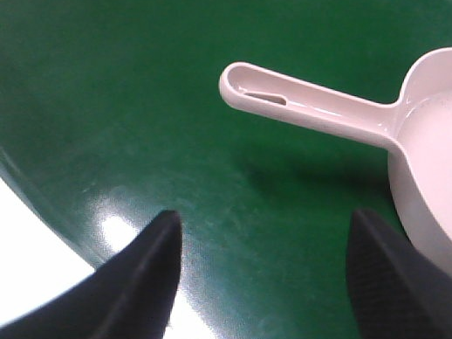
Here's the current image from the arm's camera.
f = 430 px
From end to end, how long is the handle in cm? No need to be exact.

12 cm

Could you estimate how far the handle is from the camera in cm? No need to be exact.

27 cm

